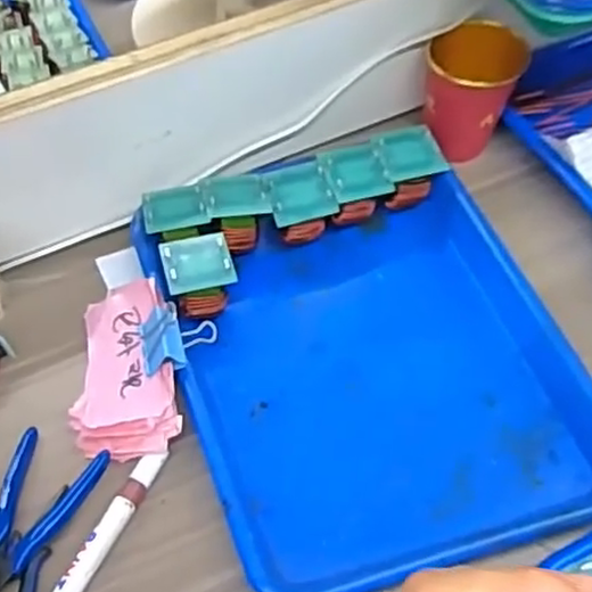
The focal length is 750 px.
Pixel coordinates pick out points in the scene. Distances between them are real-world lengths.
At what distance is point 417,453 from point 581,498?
0.324 feet

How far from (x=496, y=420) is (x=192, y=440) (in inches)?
7.93

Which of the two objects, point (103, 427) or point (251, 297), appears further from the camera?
point (251, 297)

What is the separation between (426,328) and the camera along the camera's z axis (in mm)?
568

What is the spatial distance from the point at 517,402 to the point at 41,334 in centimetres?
34.1

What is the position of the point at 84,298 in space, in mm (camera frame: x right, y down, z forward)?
(-162, 2, 568)

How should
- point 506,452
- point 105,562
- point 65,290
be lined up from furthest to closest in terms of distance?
point 65,290
point 506,452
point 105,562

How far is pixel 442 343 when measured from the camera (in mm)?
560

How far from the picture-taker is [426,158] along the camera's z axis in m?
0.601

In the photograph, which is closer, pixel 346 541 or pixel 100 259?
pixel 346 541

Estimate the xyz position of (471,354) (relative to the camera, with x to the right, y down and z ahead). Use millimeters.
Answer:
(122, 43, 551)

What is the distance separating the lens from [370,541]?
45.3 cm

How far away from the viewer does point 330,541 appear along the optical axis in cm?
45.1

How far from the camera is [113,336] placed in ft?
1.722

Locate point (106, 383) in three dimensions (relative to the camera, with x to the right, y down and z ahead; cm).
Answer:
(-13.1, 6.0, 50.6)

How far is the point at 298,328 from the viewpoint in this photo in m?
0.566

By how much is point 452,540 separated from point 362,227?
259 millimetres

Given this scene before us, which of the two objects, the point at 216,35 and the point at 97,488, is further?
the point at 216,35

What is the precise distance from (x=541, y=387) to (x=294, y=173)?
0.230m

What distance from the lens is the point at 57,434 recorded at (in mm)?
504

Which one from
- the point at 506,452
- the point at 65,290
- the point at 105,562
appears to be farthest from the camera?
the point at 65,290

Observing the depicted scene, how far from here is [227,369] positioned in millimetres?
533

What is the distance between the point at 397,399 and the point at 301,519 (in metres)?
0.117
